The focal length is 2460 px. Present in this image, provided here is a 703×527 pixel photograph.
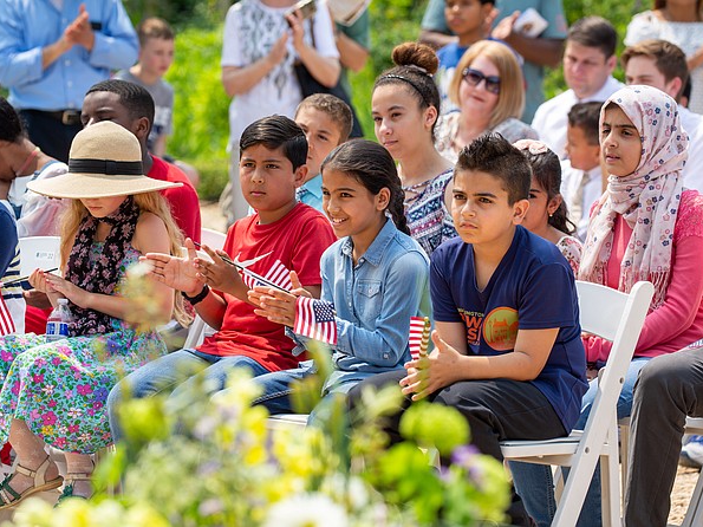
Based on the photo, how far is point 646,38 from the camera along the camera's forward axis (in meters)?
15.2

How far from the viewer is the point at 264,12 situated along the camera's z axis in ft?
49.0

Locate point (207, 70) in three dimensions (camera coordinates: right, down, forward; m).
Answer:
(-1.67, -2.24, 28.43)

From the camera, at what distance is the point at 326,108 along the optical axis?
10796 millimetres

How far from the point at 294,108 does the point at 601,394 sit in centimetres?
803

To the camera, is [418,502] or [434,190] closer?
[418,502]

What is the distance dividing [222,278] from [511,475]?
1.18 m

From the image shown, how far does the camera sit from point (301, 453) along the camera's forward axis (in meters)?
3.39

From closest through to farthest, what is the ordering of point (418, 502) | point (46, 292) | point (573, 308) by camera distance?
point (418, 502) → point (573, 308) → point (46, 292)

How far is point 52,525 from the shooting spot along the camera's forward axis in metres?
3.14

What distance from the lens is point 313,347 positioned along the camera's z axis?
3.78 meters

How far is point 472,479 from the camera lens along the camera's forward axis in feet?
11.2

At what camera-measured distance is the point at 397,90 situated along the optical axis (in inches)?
395

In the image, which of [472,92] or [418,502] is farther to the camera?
[472,92]

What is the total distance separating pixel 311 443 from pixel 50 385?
489 cm

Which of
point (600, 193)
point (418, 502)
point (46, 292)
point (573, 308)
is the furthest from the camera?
point (600, 193)

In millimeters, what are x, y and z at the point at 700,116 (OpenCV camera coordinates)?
(1768, -746, 12473)

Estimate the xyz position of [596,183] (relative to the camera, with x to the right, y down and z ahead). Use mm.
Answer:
(1218, -397, 12250)

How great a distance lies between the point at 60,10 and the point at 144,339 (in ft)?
23.4

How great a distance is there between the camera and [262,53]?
15.1m

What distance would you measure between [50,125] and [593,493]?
25.9 ft

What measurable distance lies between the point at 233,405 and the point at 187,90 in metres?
25.6
